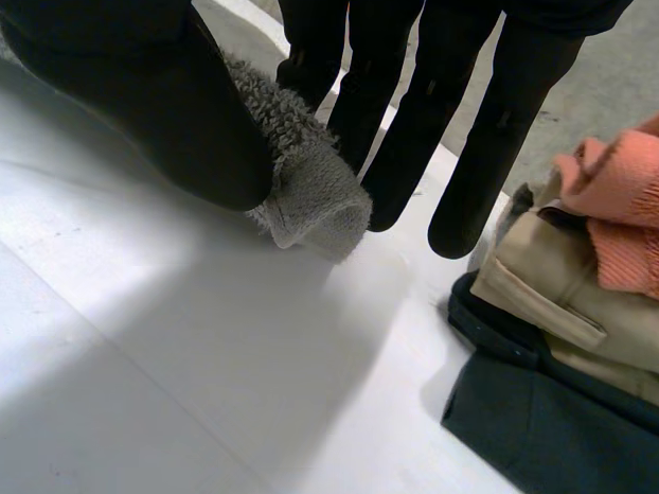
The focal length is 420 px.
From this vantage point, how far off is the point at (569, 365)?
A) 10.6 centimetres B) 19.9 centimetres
B
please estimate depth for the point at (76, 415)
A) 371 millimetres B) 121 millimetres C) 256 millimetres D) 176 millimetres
B
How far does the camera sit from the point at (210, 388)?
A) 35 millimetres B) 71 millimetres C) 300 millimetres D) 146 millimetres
D
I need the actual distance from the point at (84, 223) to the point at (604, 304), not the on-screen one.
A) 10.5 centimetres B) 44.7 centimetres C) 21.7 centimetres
C
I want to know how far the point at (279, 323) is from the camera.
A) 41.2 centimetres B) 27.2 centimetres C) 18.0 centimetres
C
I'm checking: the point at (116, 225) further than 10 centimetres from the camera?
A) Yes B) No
A
